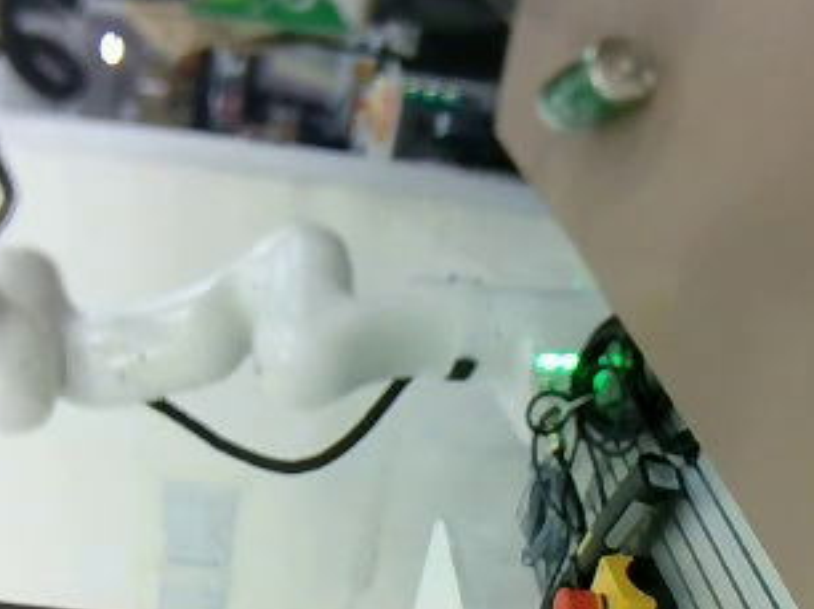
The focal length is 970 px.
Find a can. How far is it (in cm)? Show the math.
Position in the image: (605, 83)
Edge pixels: (578, 60), (616, 117)
Size in pixels = √((616 - 578)² + (117 - 60)²) = 69 px
Actual size ≈ 5.4 cm
Depth = focal length × actual size / size in pixels = 970 × 5.4 / 69 = 75.9 cm
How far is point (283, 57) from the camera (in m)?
1.87
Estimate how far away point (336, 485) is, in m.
2.20
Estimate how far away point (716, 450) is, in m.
0.54
